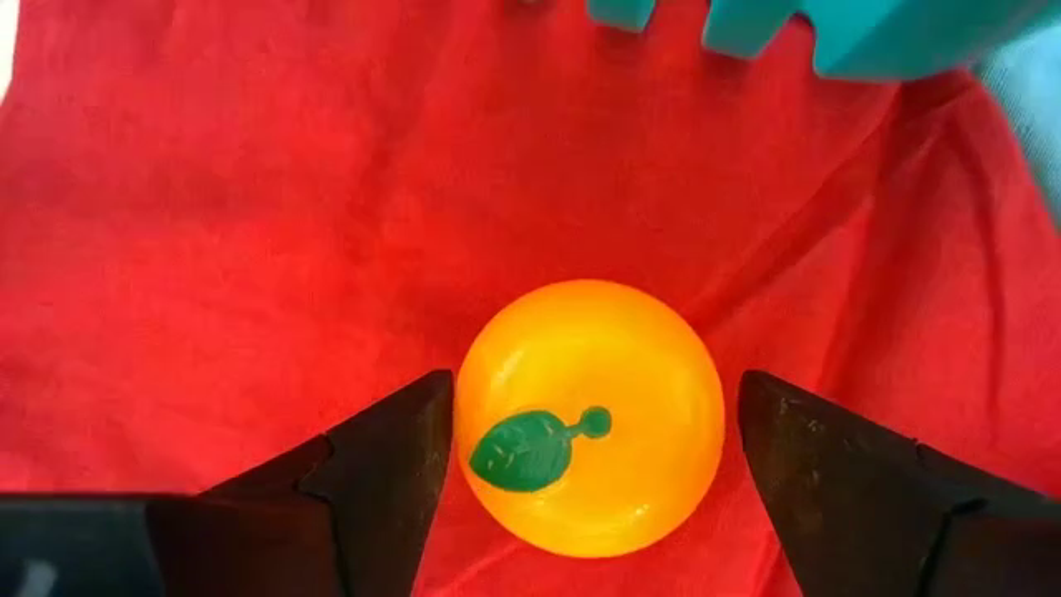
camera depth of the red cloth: 13.5 cm.
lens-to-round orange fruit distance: 9.5 cm.
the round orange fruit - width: 5.0 cm.
